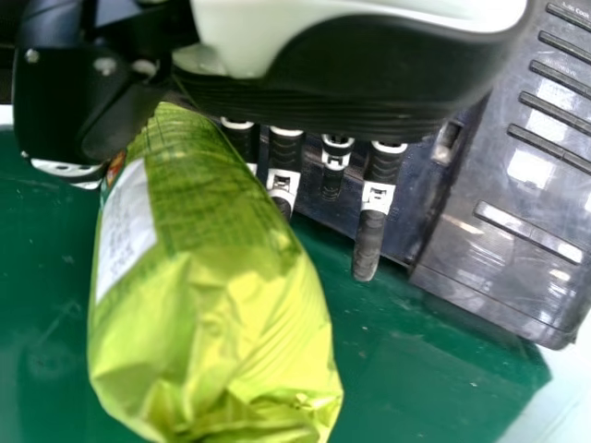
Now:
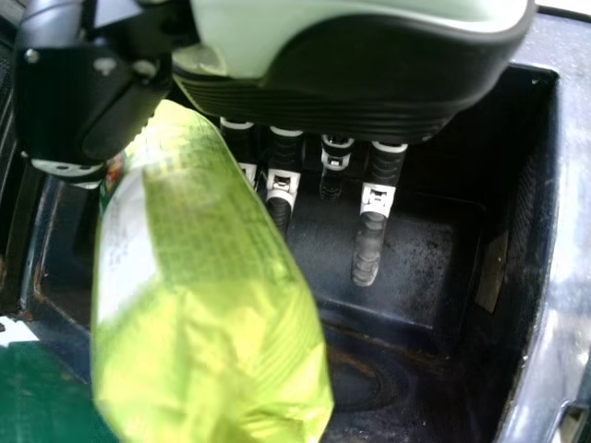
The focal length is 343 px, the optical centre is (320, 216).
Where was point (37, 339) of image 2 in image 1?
hidden
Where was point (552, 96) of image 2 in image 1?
out of view
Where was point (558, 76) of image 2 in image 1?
out of view
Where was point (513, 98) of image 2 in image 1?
out of view
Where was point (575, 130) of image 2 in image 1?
out of view
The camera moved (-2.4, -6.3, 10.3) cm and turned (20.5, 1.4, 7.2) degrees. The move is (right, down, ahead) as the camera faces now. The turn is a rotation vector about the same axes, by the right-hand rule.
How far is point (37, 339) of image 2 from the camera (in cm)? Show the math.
Same point in image 1: hidden, so can't triangulate
Depth by eye ≈ 20.3 cm
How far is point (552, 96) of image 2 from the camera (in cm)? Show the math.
Same point in image 1: out of view, so can't triangulate
Depth by eye ≈ 12.2 cm
